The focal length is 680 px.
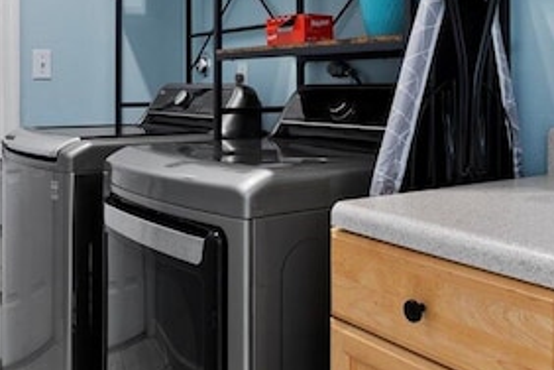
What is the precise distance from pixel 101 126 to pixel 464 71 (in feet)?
5.45

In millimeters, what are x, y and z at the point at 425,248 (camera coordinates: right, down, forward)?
(213, 89, 983)

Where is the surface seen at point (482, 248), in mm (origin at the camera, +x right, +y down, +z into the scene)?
(270, 81, 897)

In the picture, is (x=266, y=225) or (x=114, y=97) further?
(x=114, y=97)

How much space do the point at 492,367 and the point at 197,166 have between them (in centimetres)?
70

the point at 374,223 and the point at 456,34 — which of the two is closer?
the point at 374,223

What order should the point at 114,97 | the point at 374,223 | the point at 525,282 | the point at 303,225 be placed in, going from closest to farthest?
the point at 525,282
the point at 374,223
the point at 303,225
the point at 114,97

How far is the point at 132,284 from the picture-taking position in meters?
1.60

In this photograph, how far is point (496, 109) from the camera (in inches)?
57.7

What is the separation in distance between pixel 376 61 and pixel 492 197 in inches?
33.9

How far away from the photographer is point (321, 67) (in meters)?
2.18

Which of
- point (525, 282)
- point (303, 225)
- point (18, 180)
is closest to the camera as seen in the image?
point (525, 282)

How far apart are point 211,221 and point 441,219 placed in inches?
18.2

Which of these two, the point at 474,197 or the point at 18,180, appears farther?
the point at 18,180

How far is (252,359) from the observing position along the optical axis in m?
1.26

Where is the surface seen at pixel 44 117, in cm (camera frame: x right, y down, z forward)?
(-94, -28, 275)

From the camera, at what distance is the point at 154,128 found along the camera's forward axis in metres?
2.51

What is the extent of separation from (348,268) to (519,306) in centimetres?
33

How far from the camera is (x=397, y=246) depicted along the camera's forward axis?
104cm

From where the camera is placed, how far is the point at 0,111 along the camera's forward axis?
264 centimetres

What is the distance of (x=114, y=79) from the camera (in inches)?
113

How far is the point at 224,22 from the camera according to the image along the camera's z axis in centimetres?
272

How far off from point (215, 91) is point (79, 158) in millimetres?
456
